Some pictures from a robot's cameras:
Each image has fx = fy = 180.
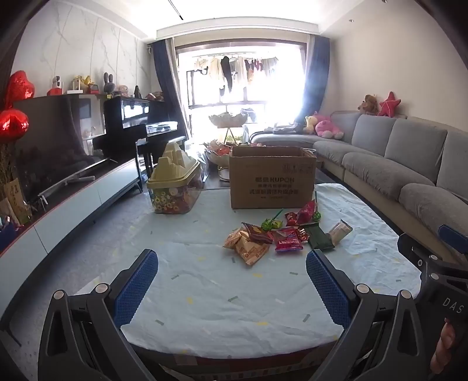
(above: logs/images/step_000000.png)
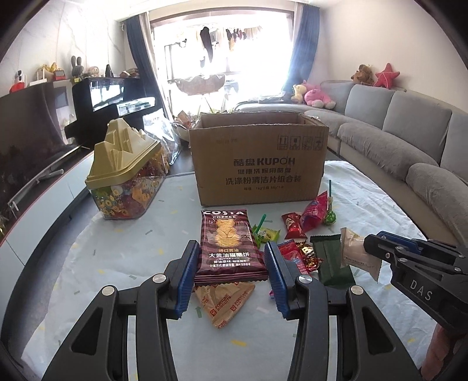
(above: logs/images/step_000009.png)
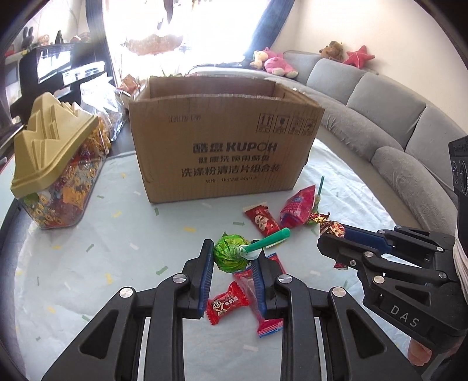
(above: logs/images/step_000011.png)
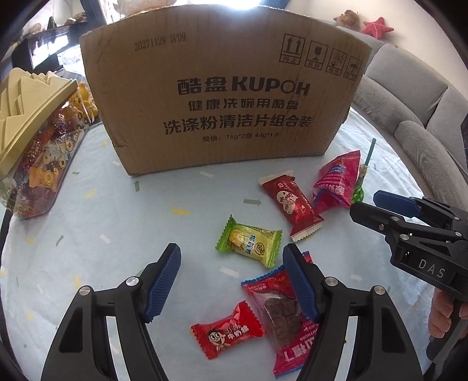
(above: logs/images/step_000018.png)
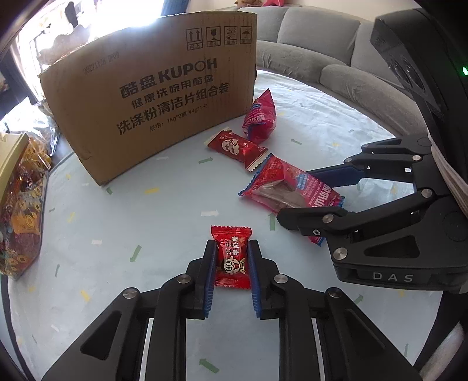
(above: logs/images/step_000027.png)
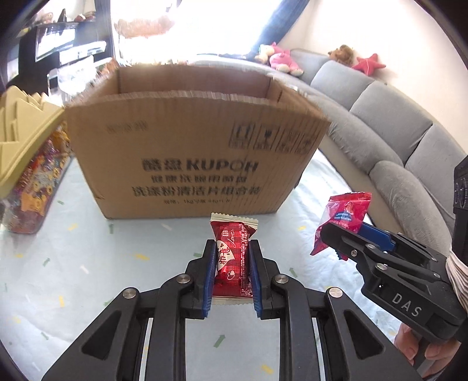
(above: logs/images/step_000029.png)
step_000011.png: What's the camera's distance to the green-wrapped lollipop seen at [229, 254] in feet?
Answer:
0.4
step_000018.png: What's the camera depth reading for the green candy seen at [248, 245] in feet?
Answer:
0.4
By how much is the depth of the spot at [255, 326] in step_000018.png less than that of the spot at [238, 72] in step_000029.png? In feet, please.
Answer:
0.4
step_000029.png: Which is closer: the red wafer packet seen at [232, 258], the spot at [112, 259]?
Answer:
red wafer packet seen at [232, 258]
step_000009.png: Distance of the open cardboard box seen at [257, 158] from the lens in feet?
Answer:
0.9
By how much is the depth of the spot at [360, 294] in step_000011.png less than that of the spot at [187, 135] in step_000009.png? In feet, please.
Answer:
1.1
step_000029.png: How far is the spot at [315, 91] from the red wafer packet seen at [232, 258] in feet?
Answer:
5.5
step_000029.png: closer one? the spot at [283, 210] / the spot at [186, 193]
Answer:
spot at [186, 193]
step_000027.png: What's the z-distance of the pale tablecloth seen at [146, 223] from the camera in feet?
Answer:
0.5
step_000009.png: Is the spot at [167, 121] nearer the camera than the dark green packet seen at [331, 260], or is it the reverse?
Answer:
dark green packet seen at [331, 260]
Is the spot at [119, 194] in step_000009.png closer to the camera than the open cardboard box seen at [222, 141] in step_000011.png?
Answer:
No
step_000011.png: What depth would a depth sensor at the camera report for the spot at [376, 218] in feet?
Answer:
0.9
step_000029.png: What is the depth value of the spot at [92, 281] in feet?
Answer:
0.4
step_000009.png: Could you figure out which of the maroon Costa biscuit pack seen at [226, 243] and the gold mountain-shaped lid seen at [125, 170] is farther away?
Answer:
gold mountain-shaped lid
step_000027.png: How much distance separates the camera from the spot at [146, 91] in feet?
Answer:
0.4
